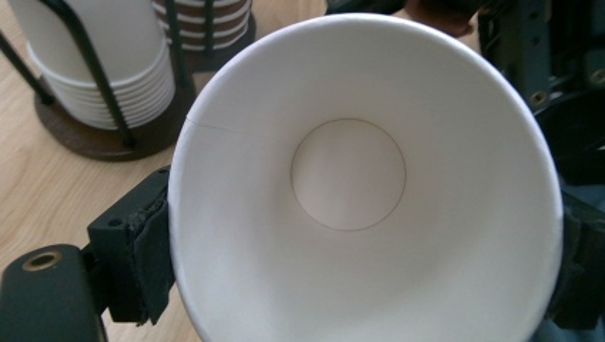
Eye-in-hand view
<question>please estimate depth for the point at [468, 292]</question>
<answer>Roughly 8.4 centimetres from the viewpoint.</answer>
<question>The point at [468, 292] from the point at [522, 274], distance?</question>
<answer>Best guess: 1.6 centimetres.</answer>
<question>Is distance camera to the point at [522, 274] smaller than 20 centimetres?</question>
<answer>Yes.</answer>
